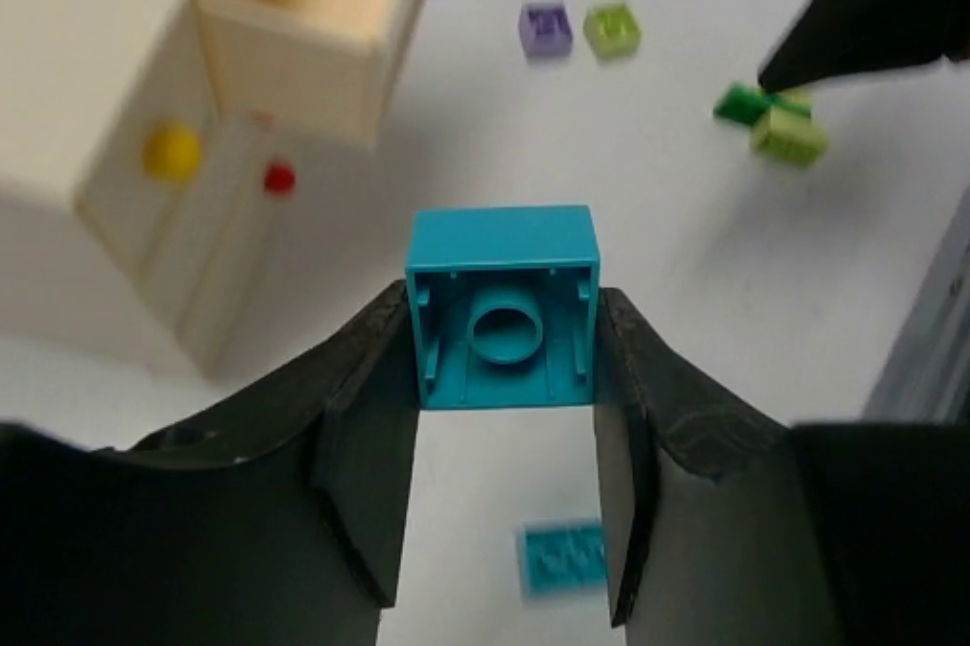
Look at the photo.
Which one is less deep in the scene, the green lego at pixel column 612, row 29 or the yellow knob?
the yellow knob

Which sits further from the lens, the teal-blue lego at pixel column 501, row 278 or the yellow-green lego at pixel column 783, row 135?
the yellow-green lego

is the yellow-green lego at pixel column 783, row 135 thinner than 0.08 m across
yes

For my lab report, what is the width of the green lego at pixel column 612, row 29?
around 0.037 m

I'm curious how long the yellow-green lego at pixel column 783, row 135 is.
around 0.053 m

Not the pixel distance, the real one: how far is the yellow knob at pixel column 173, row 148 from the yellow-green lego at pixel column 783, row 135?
around 0.413 m

